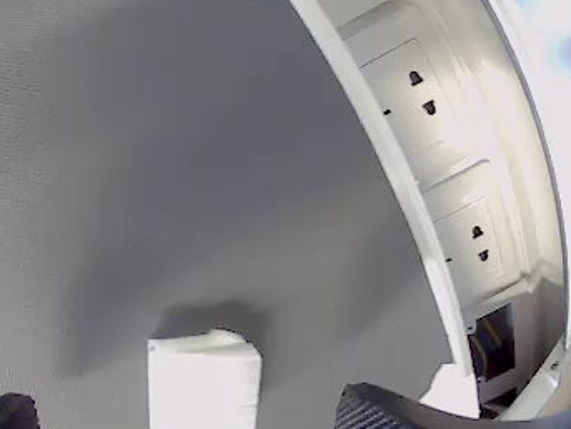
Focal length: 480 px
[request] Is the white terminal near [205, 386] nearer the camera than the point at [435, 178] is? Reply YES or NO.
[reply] YES
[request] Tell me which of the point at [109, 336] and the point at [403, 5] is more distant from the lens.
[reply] point at [403, 5]
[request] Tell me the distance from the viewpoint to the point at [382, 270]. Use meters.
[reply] 0.116
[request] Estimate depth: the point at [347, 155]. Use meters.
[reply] 0.112
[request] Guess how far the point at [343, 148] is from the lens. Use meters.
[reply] 0.111
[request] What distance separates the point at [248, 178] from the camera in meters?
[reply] 0.105
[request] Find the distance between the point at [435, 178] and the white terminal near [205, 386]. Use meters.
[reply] 0.174
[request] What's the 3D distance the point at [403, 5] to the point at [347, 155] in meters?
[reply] 0.139
